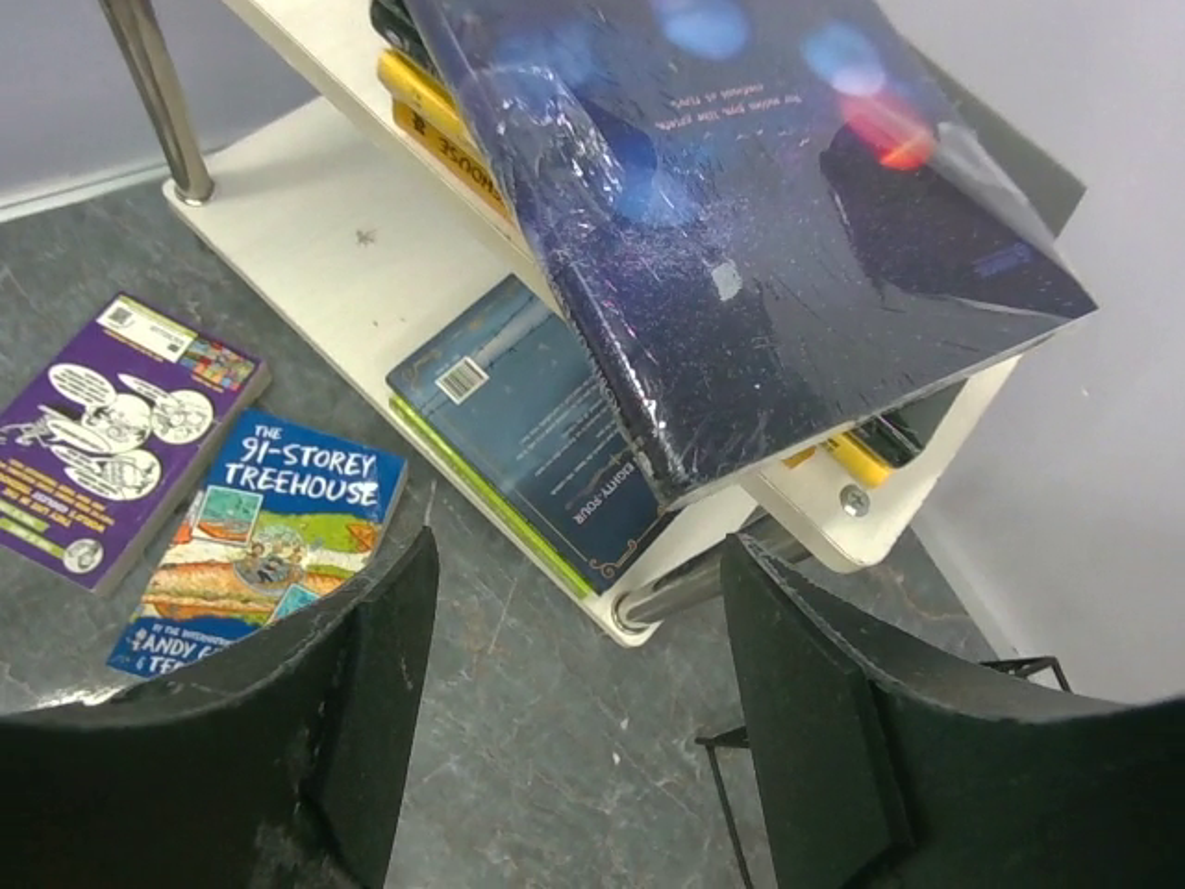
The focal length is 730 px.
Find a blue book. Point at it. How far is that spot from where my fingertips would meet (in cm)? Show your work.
Where the fingertips would meet: at (579, 547), depth ≈ 14.9 cm
Blue book: at (504, 388), depth ≈ 50.7 cm
Ahead = object depth - fingertip depth = 50.7 - 14.9 = 35.8 cm
Right of the fingertips ≈ -5.7 cm
Down from the fingertips ≈ -6.1 cm
Total distance = √(ahead² + right² + down²) = √(35.8² + (-5.7)² + (-6.1)²) = 36.8 cm
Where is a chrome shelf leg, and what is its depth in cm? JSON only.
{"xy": [141, 32], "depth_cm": 41.7}
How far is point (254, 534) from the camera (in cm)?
51.2
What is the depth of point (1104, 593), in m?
0.575
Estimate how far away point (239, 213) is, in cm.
55.4
